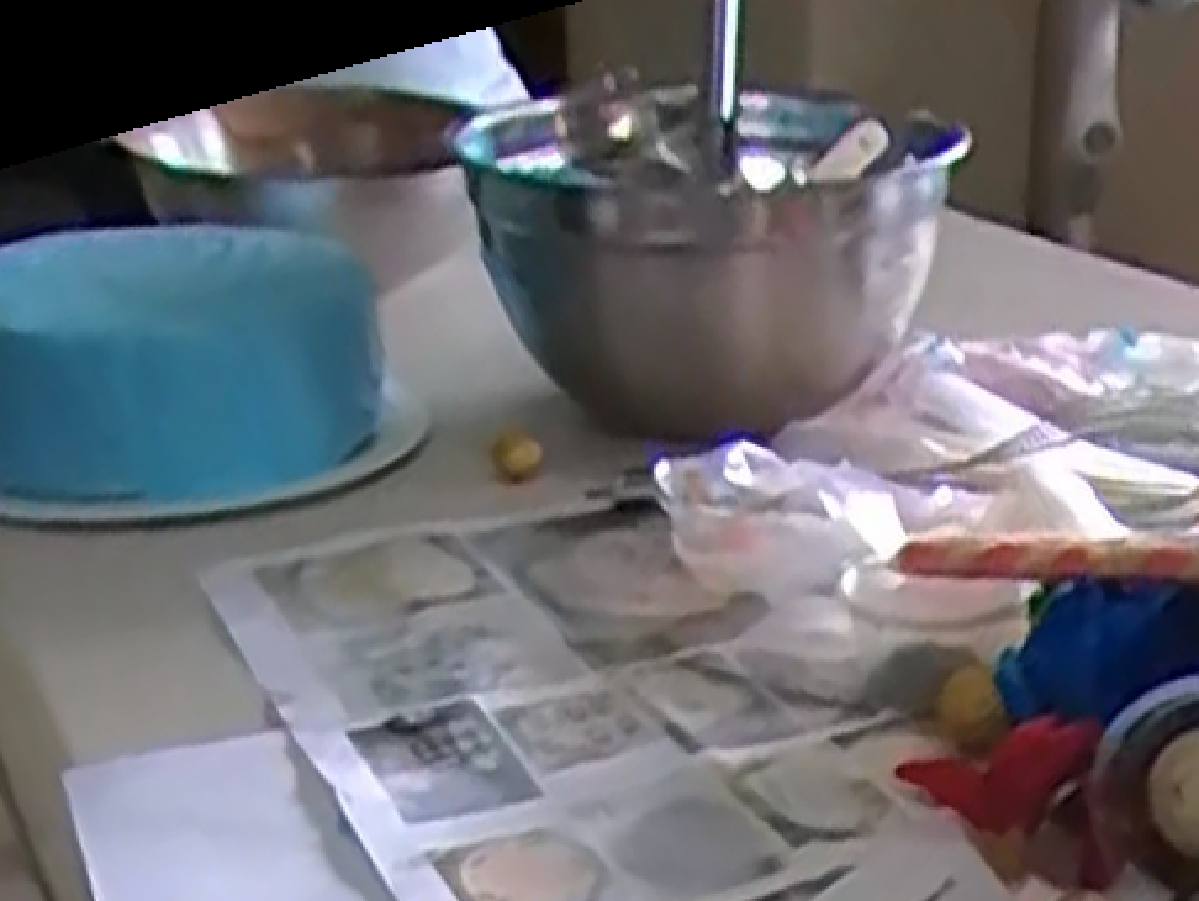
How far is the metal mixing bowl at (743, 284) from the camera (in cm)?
88.7
